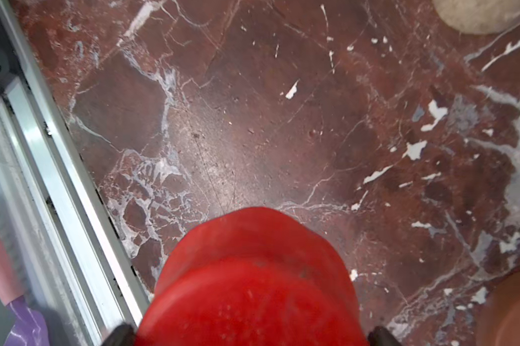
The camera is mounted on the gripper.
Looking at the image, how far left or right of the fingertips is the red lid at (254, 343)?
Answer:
0.1 centimeters to the right
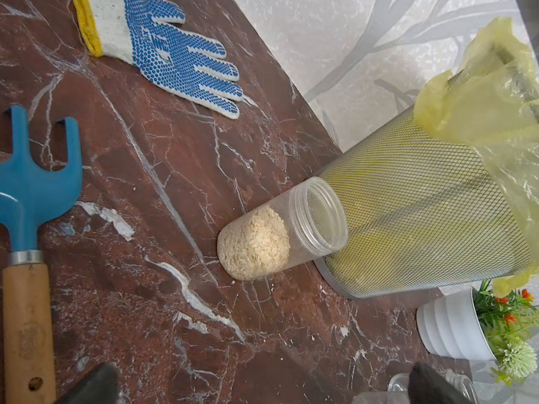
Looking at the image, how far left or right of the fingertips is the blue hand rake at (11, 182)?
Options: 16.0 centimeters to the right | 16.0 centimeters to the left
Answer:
16.0 centimeters to the left
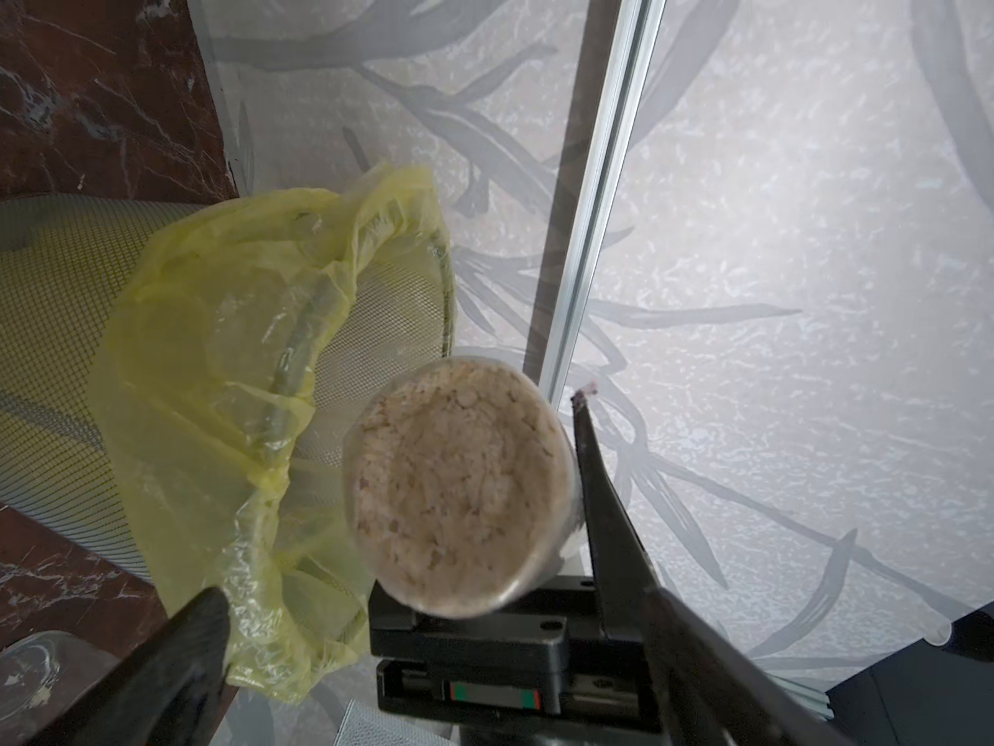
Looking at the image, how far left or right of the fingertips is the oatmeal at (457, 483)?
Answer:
0.5 centimeters to the right
